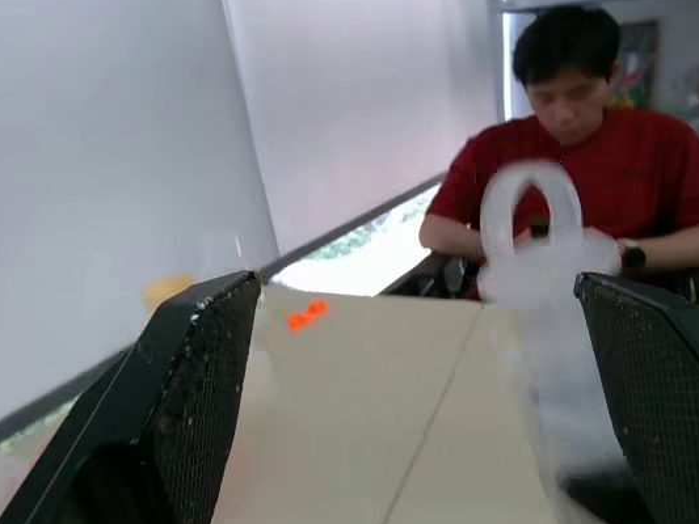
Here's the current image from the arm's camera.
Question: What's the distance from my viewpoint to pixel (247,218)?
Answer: 0.97 meters.

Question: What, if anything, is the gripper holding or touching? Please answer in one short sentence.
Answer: The gripper does not appear to be holding anything between its two open jaws.

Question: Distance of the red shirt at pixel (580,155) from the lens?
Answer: 0.99 meters.

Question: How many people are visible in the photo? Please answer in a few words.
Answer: One person.

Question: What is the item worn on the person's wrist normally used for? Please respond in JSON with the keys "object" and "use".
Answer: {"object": "watch", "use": "telling the time"}

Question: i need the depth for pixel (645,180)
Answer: 0.96 meters.

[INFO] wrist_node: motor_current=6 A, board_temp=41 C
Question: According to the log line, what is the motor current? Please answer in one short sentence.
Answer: The motor current is 6 A.

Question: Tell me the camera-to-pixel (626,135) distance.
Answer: 0.97 meters.

